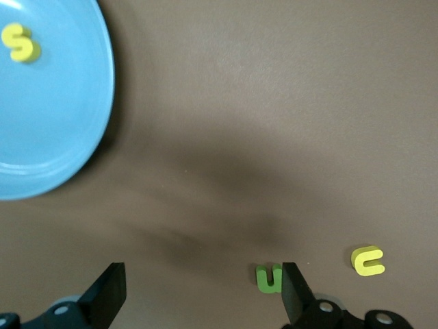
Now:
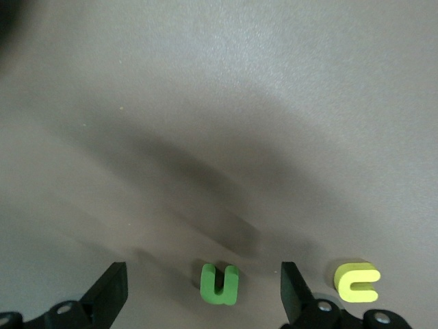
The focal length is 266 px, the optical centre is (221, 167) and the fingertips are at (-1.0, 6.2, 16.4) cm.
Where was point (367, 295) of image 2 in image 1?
[376, 269]
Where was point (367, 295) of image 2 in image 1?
[377, 269]
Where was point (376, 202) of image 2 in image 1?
[368, 199]
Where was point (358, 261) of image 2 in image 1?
[366, 245]
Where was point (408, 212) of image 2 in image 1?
[394, 204]
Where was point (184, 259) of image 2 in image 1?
[242, 265]
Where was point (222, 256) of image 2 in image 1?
[268, 257]
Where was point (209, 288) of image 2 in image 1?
[263, 282]
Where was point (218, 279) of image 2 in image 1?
[268, 275]
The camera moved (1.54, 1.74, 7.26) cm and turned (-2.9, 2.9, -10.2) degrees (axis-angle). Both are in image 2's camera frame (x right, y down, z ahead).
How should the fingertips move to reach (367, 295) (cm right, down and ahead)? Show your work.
Same point in image 1: (376, 269)
Lens distortion: small
Corrected for the turn = (376, 269) rotated by (2.9, -2.9, 10.2) degrees = (338, 275)
Parallax in x = 338 - 367 = -29 px
Pixels from centre = 338 - 221 = 117 px
Depth = (focal length * move right - pixels from centre * move ahead) / parallax = (266 * 1.54 - 117 * 7.26) / (-29) = (409.64 - 849.42) / (-29) = -439.78 / (-29) = 15.2 cm
Right of the camera ~ 8.5 cm
Down from the camera ~ 7.4 cm
From the fingertips = (right, down, depth) - fingertips = (8.5, 7.4, 15.2) - (-1.0, 6.2, 16.4) = (9.5, 1.2, -1.2) cm
Between the fingers? no
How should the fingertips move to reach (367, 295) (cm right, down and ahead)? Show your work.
Same point in image 1: (377, 269)
Lens distortion: small
Corrected for the turn = (377, 269) rotated by (2.9, -2.9, 10.2) degrees = (338, 275)
Parallax in x = 338 - 367 = -29 px
Pixels from centre = 338 - 221 = 117 px
Depth = (focal length * move right - pixels from centre * move ahead) / parallax = (266 * 1.54 - 117 * 7.26) / (-29) = (409.64 - 849.42) / (-29) = -439.78 / (-29) = 15.2 cm
Right of the camera ~ 8.5 cm
Down from the camera ~ 7.4 cm
From the fingertips = (right, down, depth) - fingertips = (8.5, 7.4, 15.2) - (-1.0, 6.2, 16.4) = (9.5, 1.2, -1.2) cm
Between the fingers? no
